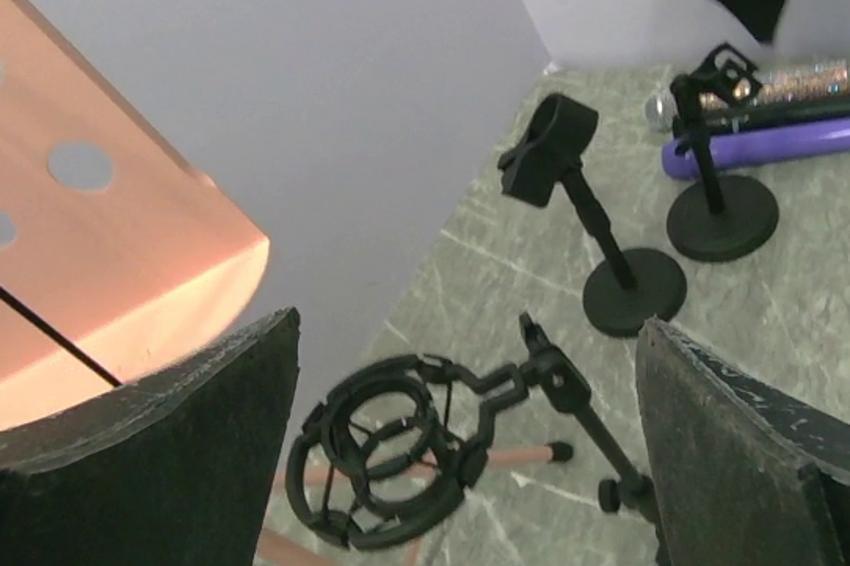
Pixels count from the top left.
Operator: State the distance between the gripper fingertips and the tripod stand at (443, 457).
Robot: Roughly 17.1 centimetres
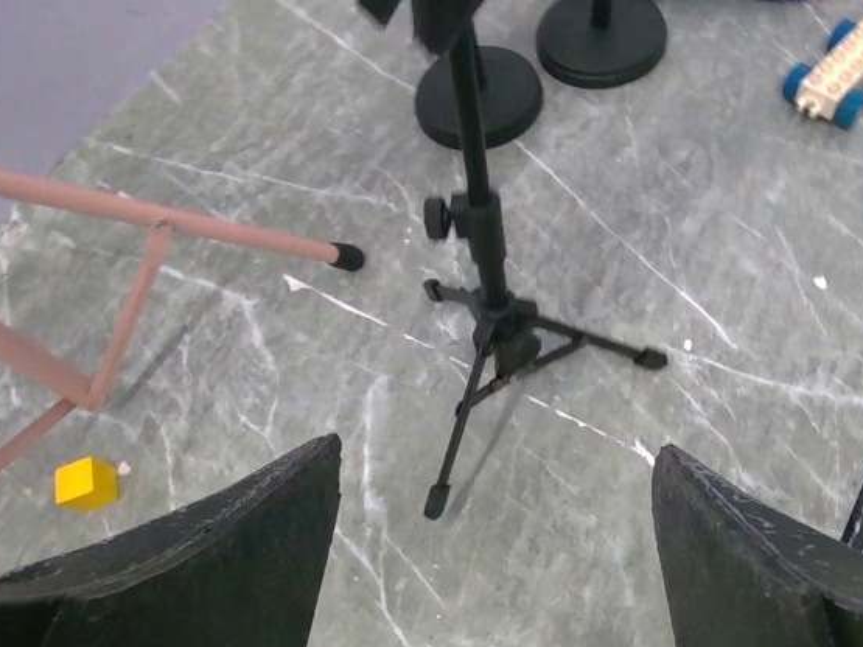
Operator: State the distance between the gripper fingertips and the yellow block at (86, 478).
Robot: Roughly 40.0 centimetres
